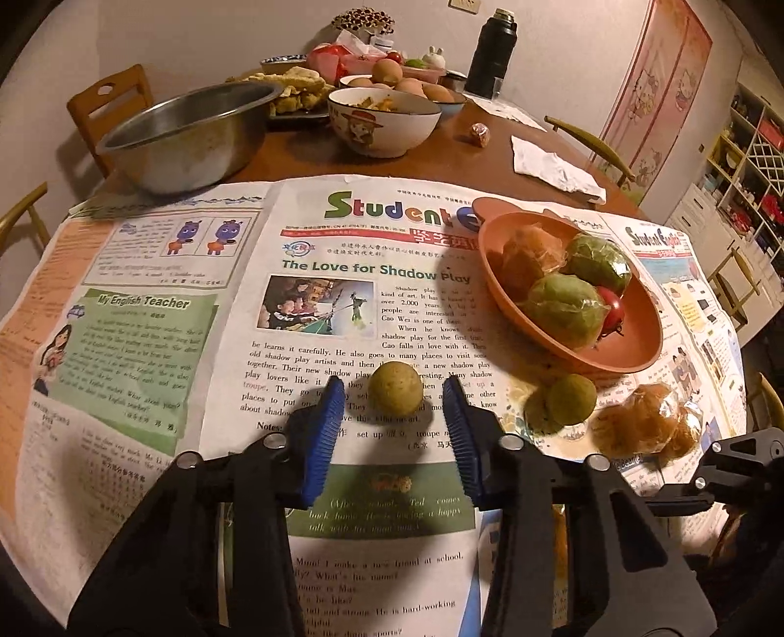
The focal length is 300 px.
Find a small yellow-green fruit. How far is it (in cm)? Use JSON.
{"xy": [395, 398], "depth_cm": 11.3}
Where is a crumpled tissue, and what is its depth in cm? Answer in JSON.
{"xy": [554, 167], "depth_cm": 36.3}
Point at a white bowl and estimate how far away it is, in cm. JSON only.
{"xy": [382, 120], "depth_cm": 22.3}
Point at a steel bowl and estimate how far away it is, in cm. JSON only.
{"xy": [191, 133], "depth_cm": 15.1}
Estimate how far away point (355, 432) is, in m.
0.120
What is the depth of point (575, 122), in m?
1.120
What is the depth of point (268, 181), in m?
0.223
